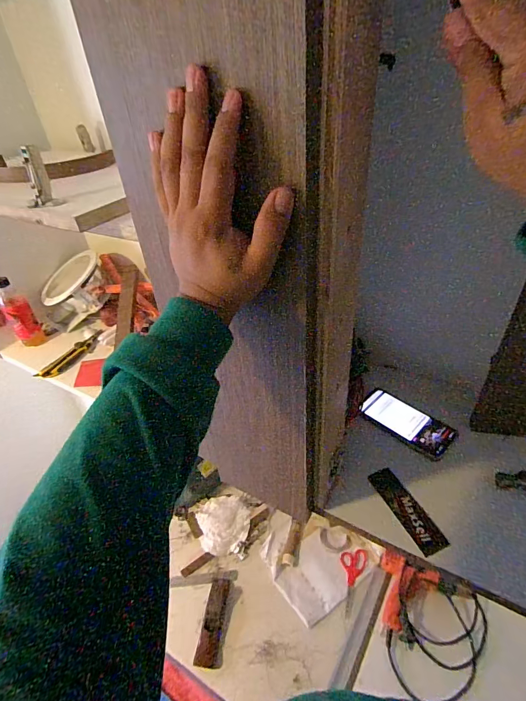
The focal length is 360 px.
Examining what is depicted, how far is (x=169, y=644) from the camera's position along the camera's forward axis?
916 mm

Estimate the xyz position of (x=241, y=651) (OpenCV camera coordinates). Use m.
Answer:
(-0.054, 0.770, 0.929)

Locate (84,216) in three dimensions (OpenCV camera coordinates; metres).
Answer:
(-0.222, -0.167, 0.453)

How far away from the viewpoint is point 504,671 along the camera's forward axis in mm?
800

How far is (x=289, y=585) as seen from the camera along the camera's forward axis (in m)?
1.02

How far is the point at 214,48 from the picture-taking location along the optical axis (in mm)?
238

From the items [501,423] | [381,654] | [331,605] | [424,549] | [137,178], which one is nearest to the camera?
[137,178]

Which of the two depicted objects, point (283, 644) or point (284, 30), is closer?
point (284, 30)

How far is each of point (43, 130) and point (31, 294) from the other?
40.2 centimetres

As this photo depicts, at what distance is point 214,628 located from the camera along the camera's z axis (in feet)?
3.15

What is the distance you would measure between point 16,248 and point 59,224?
24.70 inches

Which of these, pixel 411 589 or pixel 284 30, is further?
pixel 411 589

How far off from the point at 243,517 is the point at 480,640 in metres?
0.66

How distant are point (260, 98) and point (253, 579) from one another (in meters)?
1.15

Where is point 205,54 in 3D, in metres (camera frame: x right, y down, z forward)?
(-0.038, -0.198, 0.243)

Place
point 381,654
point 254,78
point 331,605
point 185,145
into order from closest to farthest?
1. point 254,78
2. point 185,145
3. point 381,654
4. point 331,605

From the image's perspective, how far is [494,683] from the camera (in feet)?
2.60

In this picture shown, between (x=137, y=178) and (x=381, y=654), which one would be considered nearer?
(x=137, y=178)

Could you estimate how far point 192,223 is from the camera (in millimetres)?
274

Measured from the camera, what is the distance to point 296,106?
9.08 inches

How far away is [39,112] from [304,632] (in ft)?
4.79

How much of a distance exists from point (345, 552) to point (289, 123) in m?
1.13

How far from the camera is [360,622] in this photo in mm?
929
